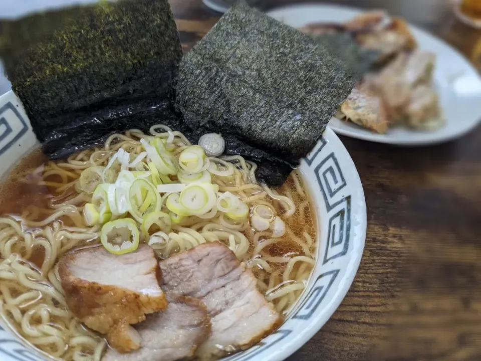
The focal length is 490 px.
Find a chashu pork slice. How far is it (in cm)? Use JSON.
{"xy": [112, 291], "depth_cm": 21.5}
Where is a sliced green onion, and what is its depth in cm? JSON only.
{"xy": [143, 199], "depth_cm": 25.3}
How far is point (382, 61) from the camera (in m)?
0.224
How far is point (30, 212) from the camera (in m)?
0.264
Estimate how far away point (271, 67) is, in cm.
27.3
